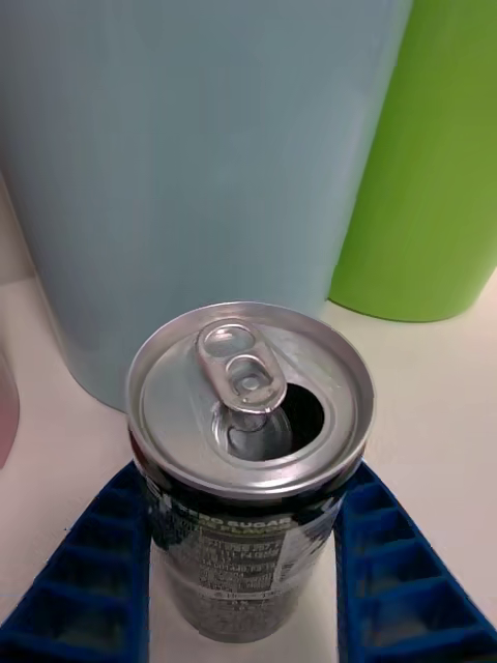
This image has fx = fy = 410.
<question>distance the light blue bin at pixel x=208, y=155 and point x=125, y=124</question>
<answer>A string stretched from the light blue bin at pixel x=208, y=155 to point x=125, y=124 would measure 2.3 cm.</answer>
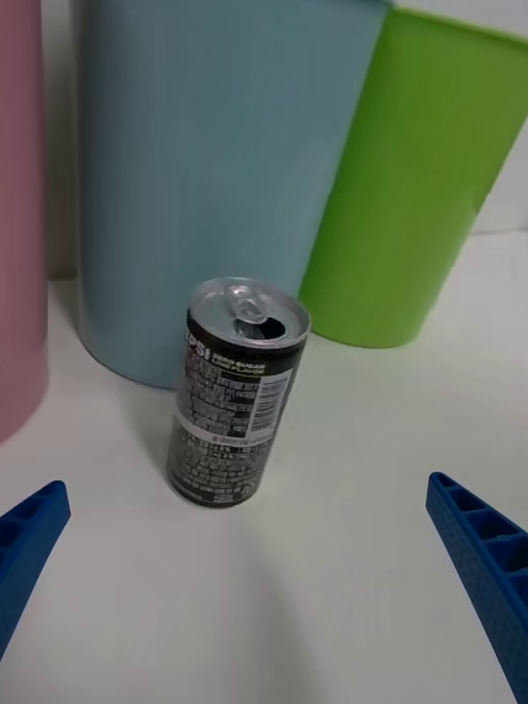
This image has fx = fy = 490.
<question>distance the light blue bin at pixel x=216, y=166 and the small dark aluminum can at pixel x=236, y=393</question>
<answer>A string stretched from the light blue bin at pixel x=216, y=166 to the small dark aluminum can at pixel x=236, y=393 would measure 10.9 cm.</answer>
